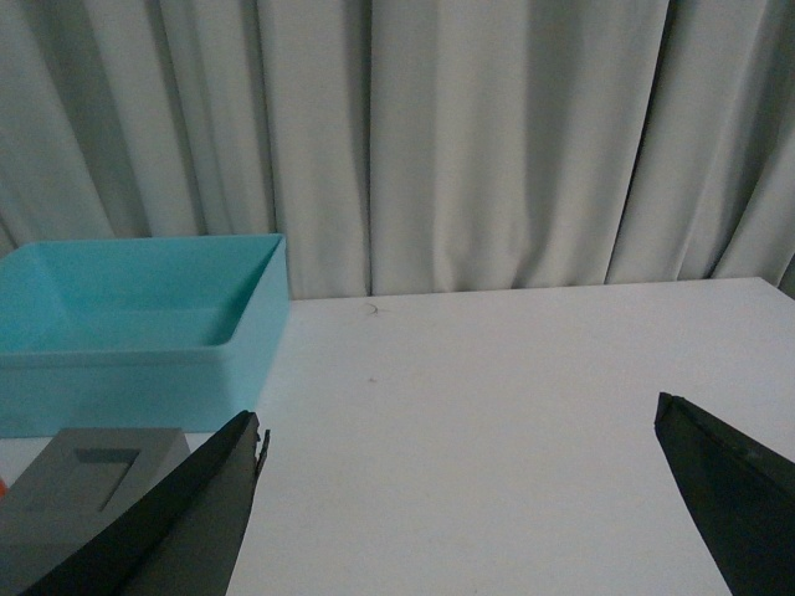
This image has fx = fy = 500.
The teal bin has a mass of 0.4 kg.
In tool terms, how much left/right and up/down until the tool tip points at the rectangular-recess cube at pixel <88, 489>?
left by 208 mm, down by 193 mm
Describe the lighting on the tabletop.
Soft and fairly even
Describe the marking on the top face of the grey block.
It has a rectangular recess in its top face.
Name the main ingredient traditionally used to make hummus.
Chickpeas
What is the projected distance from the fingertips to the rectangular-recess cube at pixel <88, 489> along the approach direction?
137 mm
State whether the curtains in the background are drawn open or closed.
Drawn closed
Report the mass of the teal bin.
0.4 kg
